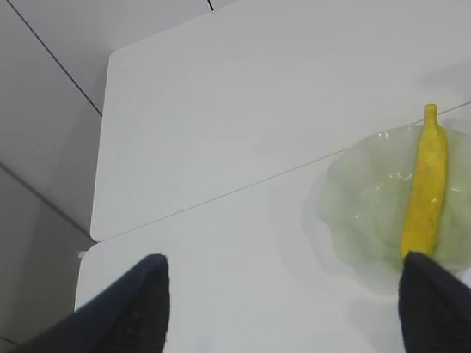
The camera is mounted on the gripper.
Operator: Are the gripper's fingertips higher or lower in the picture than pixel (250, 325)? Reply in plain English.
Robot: The gripper's fingertips are higher in the picture.
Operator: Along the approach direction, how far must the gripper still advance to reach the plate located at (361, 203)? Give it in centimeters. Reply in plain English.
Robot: 40.0 centimeters ahead.
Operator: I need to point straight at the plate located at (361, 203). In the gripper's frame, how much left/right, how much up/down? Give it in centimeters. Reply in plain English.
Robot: It's 10.7 centimeters to the right and 16.3 centimeters down in the gripper's frame.
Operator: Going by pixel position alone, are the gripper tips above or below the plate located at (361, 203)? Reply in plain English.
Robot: In the photo, the gripper tips are below the plate located at (361, 203).
